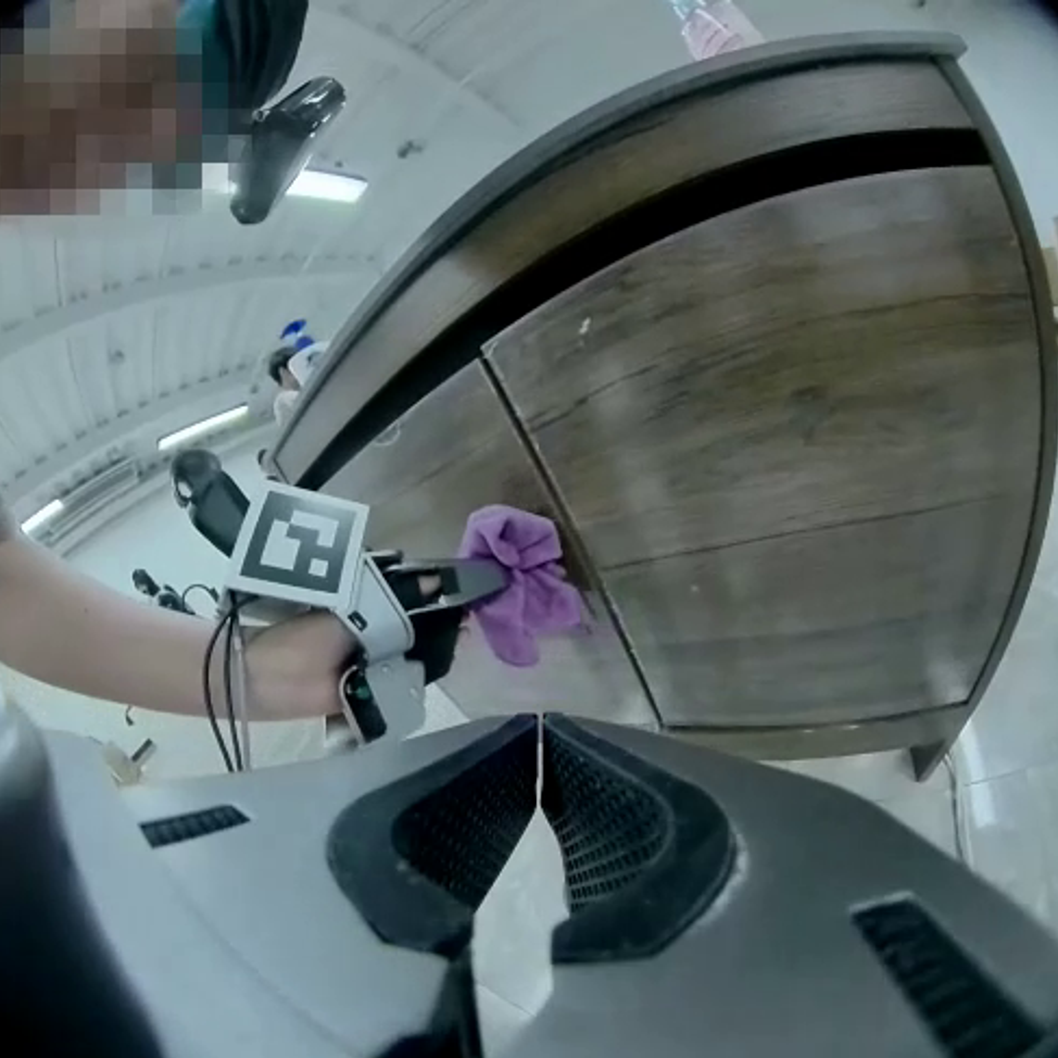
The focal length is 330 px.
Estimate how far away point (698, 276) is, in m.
0.14
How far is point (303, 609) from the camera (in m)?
0.16
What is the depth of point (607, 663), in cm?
34.5
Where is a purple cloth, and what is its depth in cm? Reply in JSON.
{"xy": [539, 605], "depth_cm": 28.1}
